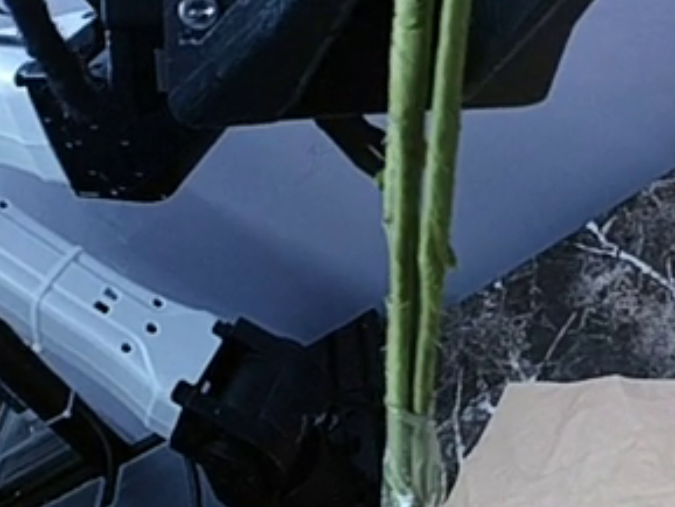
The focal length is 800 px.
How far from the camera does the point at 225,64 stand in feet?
0.41

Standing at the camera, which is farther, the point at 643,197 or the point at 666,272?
the point at 643,197

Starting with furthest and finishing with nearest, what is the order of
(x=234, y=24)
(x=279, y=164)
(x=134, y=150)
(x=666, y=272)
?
(x=279, y=164), (x=666, y=272), (x=134, y=150), (x=234, y=24)

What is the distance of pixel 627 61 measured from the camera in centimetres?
58.2

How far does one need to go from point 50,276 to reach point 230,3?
0.34 m

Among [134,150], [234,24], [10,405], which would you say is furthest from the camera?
[10,405]

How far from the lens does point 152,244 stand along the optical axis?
656 millimetres

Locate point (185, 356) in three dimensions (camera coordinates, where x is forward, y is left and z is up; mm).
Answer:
(428, 82, -56)

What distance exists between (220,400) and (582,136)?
1.186 feet

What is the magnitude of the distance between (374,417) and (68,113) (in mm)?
355

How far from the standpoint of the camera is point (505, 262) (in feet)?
2.15

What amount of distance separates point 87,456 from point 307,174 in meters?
0.35

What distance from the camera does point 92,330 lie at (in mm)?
421

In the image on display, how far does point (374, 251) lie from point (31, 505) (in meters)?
0.46

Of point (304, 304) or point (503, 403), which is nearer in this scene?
point (503, 403)

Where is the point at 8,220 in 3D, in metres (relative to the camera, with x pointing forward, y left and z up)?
(0.433, 0.189, 0.015)

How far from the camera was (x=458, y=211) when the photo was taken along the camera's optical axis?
2.084ft

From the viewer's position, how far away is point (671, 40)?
575 mm

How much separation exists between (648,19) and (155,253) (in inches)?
17.37

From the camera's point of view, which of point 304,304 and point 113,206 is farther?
point 304,304

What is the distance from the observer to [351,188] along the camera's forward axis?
2.077ft

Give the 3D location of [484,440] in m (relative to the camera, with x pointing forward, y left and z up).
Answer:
(0.486, -0.090, -0.118)

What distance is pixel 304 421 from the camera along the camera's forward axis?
0.44 m
